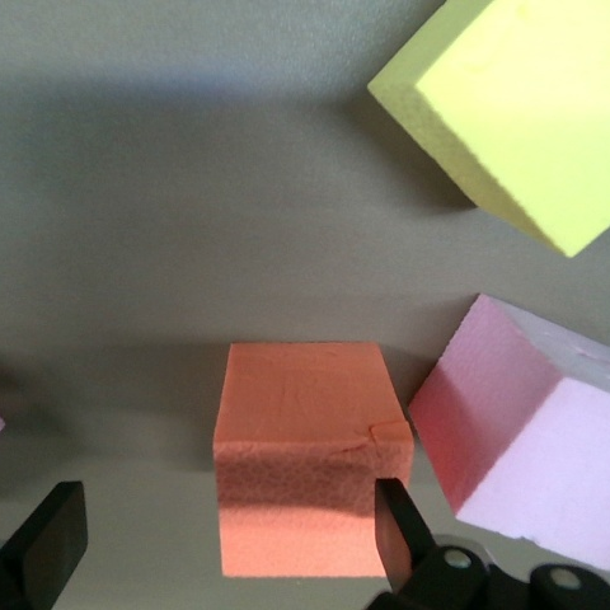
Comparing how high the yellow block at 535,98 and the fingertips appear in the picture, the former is higher.
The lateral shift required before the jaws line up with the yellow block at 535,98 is 7 cm right.
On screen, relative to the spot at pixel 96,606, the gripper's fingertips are higher.
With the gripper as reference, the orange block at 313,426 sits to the right.
